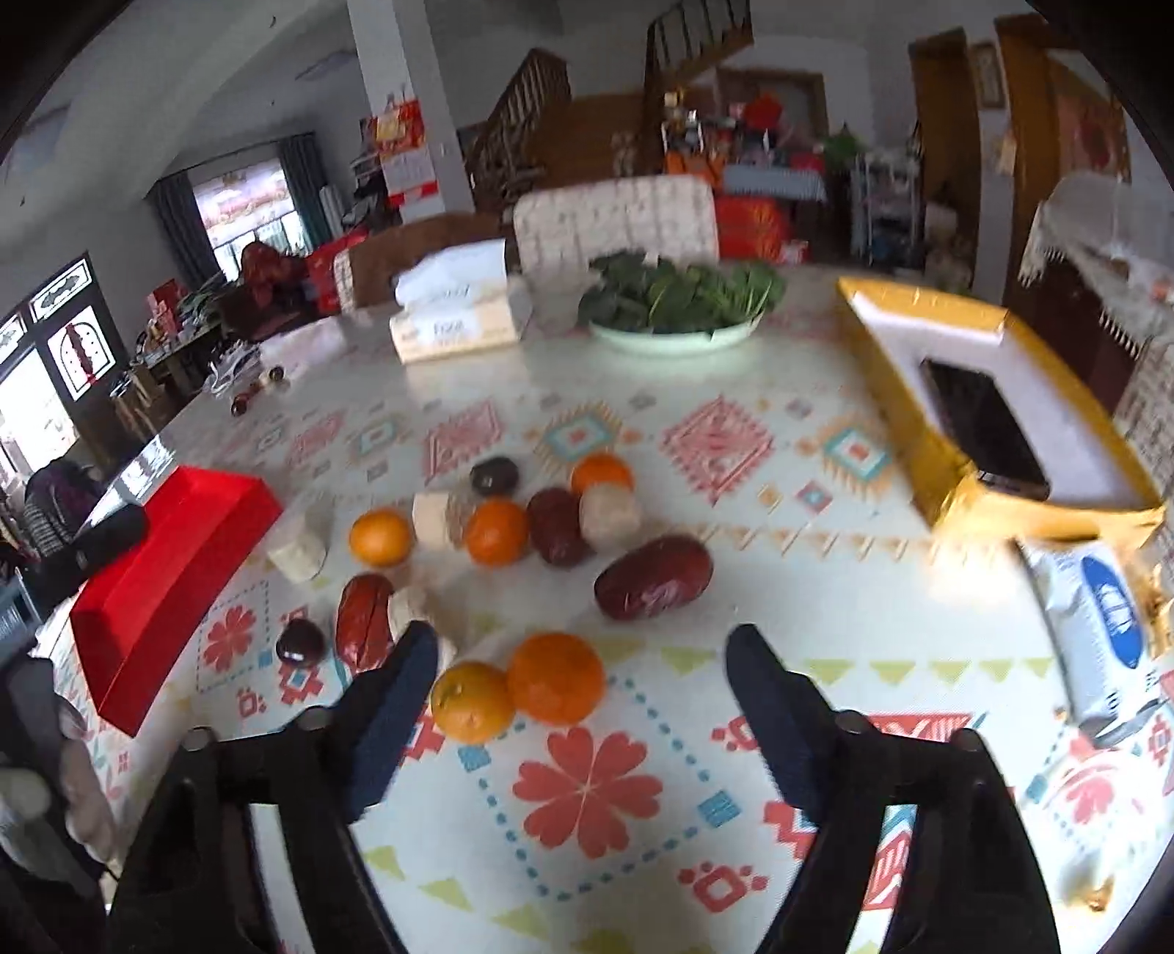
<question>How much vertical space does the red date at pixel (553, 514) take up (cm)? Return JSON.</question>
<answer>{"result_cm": 2.7}</answer>
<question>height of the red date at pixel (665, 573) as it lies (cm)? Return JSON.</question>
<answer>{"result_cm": 2.8}</answer>
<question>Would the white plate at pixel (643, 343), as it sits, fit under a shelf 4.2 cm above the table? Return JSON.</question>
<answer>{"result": true}</answer>
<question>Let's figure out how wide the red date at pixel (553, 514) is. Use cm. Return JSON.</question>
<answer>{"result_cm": 2.4}</answer>
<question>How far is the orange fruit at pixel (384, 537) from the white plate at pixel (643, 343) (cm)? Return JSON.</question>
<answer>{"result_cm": 25.8}</answer>
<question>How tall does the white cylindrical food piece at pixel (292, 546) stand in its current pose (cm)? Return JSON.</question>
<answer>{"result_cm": 3.2}</answer>
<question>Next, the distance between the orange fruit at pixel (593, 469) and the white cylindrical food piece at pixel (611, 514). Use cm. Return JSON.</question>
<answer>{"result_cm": 3.4}</answer>
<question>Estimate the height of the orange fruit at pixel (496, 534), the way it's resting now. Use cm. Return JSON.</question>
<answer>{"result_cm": 3.2}</answer>
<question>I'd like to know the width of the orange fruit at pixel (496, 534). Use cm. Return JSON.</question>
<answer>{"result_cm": 3.1}</answer>
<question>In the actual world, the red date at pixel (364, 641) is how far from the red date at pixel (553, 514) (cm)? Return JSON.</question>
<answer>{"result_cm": 11.0}</answer>
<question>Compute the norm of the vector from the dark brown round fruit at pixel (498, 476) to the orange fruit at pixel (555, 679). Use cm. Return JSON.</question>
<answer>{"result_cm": 13.6}</answer>
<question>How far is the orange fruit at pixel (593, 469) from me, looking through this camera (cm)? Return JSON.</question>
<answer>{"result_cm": 23.2}</answer>
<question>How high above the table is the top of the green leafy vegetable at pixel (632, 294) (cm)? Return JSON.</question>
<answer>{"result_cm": 5.9}</answer>
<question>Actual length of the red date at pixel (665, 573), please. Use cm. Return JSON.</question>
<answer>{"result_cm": 5.1}</answer>
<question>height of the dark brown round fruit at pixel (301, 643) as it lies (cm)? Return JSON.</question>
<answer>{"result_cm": 2.3}</answer>
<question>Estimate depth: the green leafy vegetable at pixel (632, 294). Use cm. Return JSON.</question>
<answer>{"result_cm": 36.7}</answer>
